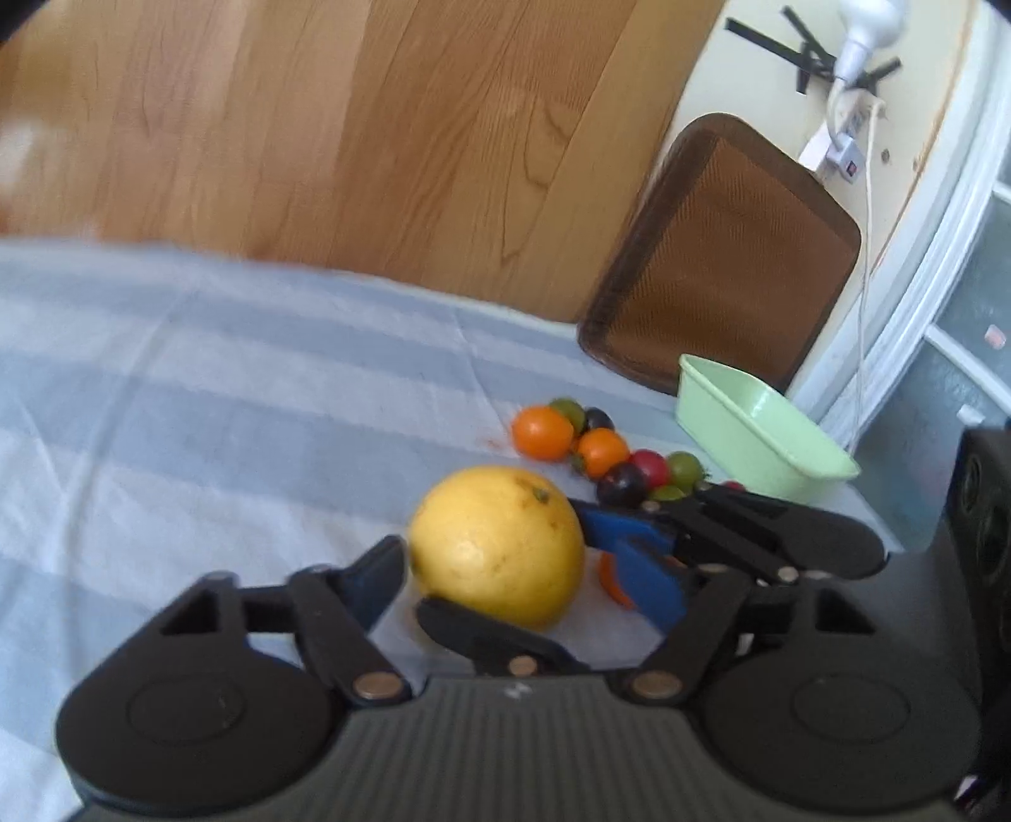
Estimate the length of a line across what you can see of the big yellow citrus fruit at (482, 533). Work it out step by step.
Actual span ≈ 5.8 cm
Edges: (417, 510), (582, 569)
Apparent span = √((582 − 417)² + (569 − 510)²) = 175 px
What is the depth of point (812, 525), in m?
0.15
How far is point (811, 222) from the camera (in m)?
0.46
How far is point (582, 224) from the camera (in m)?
0.44
